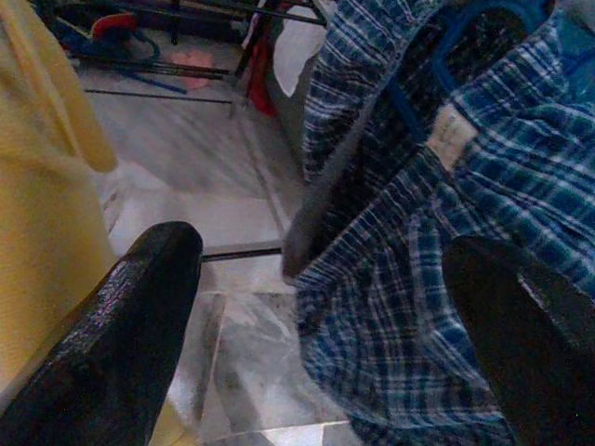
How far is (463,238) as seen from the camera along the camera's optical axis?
0.09 meters

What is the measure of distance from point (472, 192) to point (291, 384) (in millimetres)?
745

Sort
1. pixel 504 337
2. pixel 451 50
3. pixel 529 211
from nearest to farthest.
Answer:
pixel 504 337 → pixel 529 211 → pixel 451 50

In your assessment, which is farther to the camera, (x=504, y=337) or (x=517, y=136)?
(x=517, y=136)

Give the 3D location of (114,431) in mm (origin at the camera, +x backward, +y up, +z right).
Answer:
(-62, -34, -31)

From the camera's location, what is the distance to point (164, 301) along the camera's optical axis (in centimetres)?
7.2

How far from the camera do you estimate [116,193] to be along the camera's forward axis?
937mm

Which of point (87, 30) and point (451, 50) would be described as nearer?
point (451, 50)

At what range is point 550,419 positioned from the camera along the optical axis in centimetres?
6.3

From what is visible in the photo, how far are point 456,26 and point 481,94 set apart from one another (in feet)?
0.21

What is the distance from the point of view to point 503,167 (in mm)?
172

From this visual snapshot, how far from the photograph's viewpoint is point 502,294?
0.07m

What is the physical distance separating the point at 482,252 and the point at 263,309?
850 millimetres

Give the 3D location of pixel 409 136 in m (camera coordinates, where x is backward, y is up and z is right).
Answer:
(-0.260, 0.060, 0.074)

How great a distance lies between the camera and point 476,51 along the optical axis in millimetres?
214

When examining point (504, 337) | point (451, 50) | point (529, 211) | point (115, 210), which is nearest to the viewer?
point (504, 337)

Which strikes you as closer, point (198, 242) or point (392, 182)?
point (198, 242)

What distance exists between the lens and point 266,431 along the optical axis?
75.5 cm

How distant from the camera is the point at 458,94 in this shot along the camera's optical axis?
19.0 cm

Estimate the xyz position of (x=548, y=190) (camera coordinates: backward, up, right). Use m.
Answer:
(-0.160, 0.014, 0.105)

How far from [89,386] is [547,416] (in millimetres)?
74

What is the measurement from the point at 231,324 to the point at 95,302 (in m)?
0.83
